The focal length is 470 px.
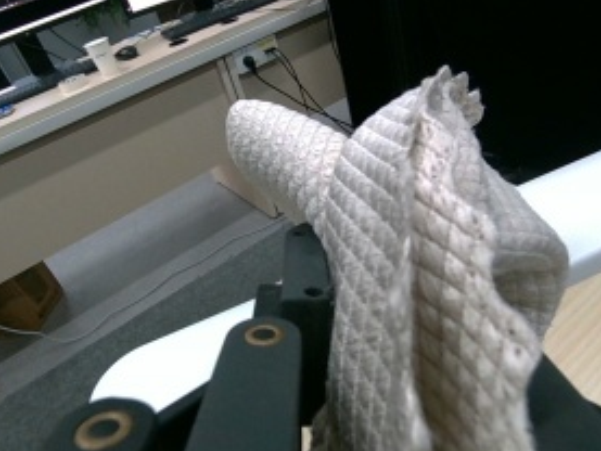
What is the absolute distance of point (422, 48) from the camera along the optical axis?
1.467 meters

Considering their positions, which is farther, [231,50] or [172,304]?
[172,304]

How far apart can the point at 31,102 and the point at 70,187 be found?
0.273m

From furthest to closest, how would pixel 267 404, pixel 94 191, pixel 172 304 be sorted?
pixel 172 304
pixel 94 191
pixel 267 404

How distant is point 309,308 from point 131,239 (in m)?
2.221

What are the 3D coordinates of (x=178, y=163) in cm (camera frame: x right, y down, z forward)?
(-42.4, -21.6, 165.6)

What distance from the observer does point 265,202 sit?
196.5cm

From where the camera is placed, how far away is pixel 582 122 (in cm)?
120.3

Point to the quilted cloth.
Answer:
[426, 291]

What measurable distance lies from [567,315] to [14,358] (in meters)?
1.833

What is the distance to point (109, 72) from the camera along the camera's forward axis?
1471 mm

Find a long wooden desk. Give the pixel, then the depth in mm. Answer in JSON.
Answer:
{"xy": [68, 129], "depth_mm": 1406}

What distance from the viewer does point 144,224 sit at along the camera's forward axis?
226.2cm

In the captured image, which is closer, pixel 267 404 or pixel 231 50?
pixel 267 404

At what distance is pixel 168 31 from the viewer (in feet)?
5.601

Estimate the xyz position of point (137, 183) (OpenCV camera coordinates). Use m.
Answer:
(-0.548, -0.143, 1.600)

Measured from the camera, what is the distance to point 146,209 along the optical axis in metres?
2.377

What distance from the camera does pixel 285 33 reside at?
5.469 feet

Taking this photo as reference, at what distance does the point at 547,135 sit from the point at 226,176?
4.584 feet
